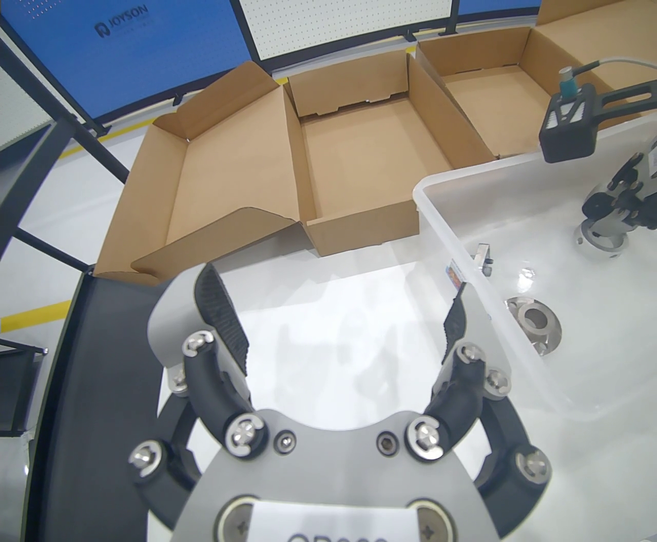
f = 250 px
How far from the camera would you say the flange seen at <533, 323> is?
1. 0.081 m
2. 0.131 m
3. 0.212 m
3.
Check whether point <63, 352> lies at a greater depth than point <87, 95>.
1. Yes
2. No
2.
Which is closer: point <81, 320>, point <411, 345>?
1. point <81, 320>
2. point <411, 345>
2.
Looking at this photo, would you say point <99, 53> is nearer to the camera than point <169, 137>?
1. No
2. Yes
1.
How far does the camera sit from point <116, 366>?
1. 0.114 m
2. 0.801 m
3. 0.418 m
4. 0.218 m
3.
